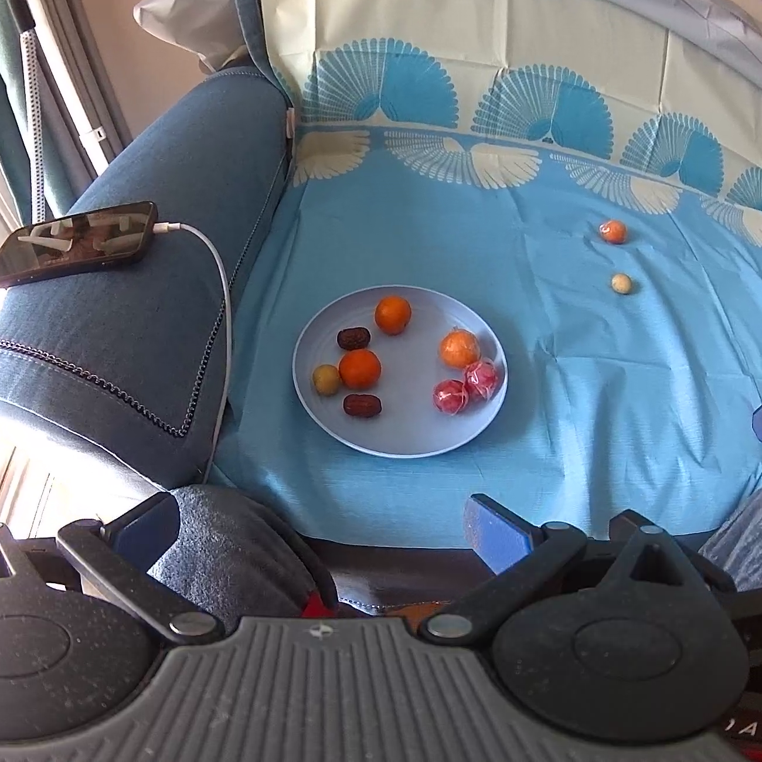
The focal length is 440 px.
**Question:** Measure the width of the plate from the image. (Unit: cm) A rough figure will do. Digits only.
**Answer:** 20

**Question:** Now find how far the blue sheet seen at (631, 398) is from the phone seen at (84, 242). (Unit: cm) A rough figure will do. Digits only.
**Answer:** 54

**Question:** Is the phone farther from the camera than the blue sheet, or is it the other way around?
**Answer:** blue sheet

